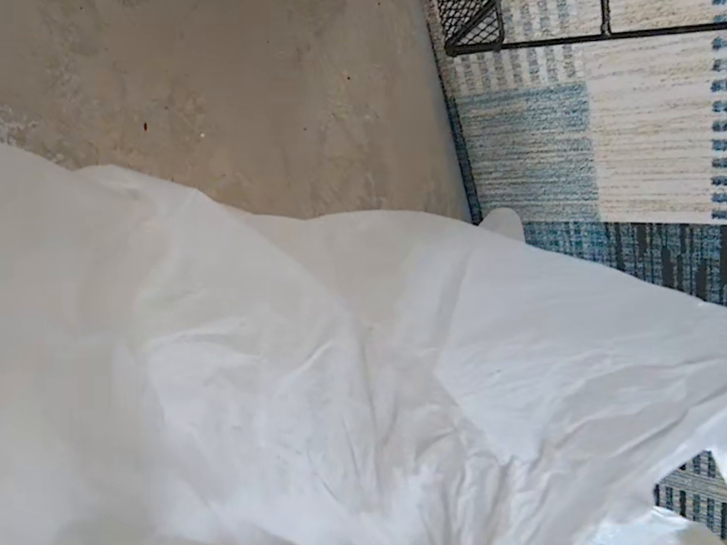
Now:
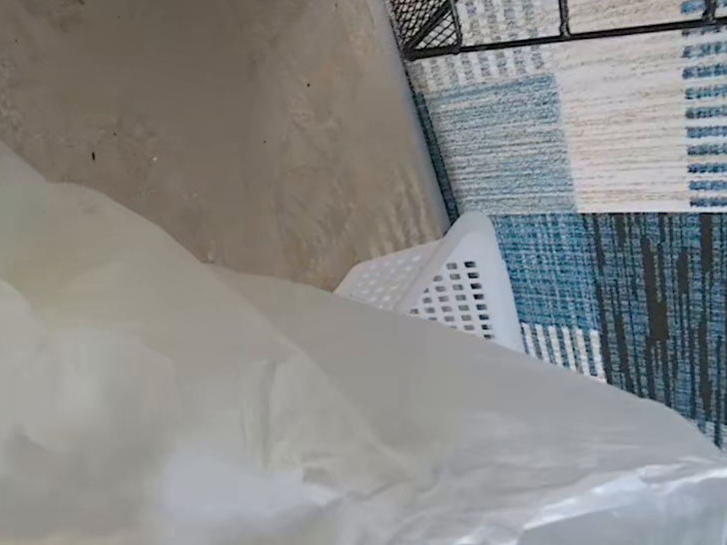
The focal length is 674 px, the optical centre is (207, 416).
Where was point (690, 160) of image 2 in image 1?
[714, 172]
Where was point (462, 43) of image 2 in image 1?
[503, 41]
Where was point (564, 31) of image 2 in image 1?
[605, 30]
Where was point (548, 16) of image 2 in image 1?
[584, 24]
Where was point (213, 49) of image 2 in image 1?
[263, 34]
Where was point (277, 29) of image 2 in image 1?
[323, 21]
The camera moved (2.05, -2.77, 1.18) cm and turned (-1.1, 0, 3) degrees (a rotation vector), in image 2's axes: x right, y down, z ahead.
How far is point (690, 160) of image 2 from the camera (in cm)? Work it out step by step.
In image 1: (714, 172)
Lens distortion: small, but non-square pixels can throw off triangulation
Estimated depth ≈ 51.3 cm
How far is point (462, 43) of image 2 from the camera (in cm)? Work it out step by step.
In image 1: (503, 41)
Lens distortion: small, but non-square pixels can throw off triangulation
Estimated depth ≈ 55.0 cm
